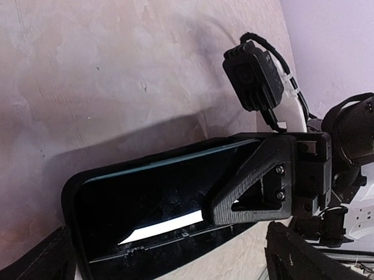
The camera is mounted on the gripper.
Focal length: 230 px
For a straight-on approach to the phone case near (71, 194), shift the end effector 2 inches to the left and 1 inch up.
